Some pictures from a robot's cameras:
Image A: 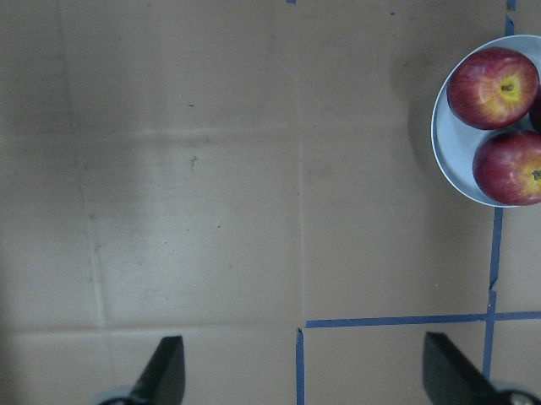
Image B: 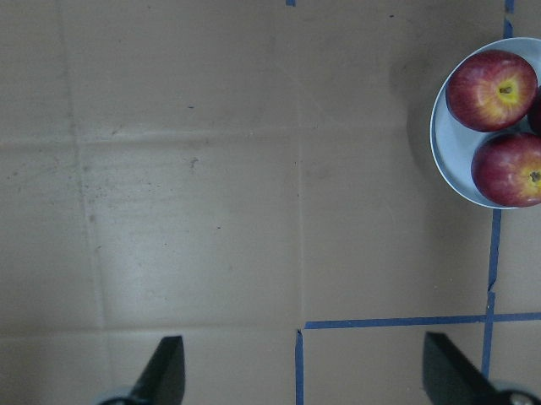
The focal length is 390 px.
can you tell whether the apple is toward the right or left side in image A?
right
